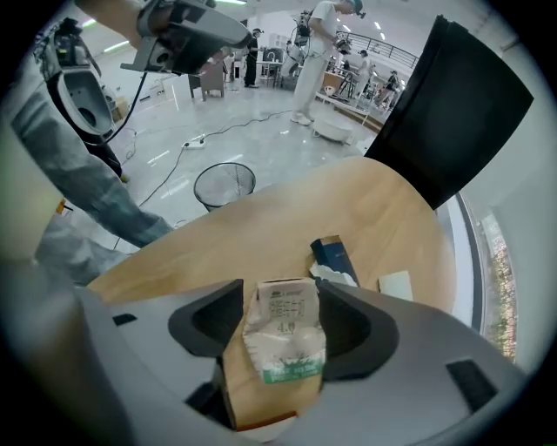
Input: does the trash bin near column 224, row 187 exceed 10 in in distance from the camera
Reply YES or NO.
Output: YES
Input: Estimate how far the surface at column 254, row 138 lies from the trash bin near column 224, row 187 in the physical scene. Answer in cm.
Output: Straight line: 85.9 cm.
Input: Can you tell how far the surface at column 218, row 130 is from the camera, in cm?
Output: 116.7 cm or so.
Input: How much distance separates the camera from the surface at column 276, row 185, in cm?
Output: It's roughly 22.7 cm from the lens.
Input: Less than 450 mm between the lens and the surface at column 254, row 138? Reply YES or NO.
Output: NO
